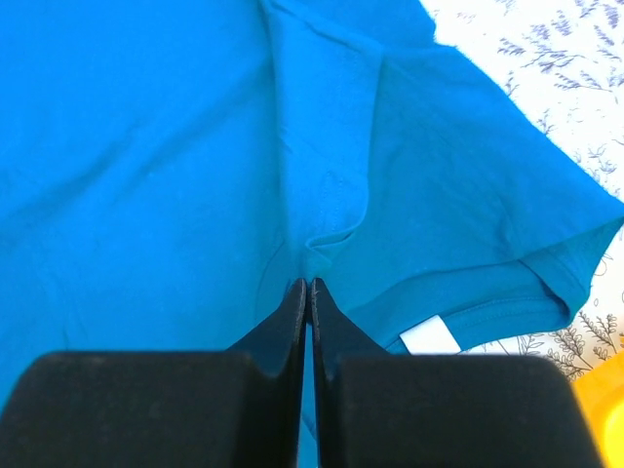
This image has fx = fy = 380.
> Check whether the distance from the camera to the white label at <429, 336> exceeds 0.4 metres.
No.
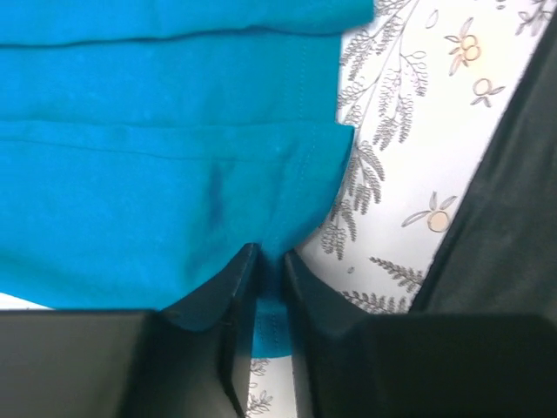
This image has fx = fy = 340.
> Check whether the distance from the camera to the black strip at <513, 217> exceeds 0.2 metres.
No.
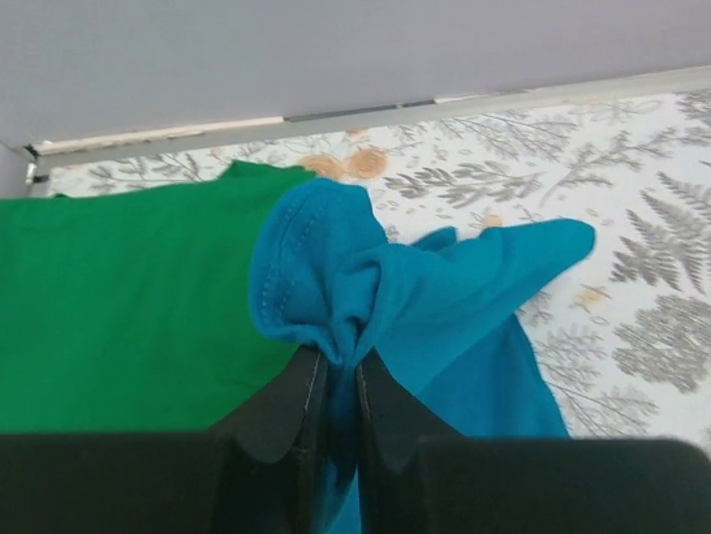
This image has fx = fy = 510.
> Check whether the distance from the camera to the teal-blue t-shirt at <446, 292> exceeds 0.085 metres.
Yes.
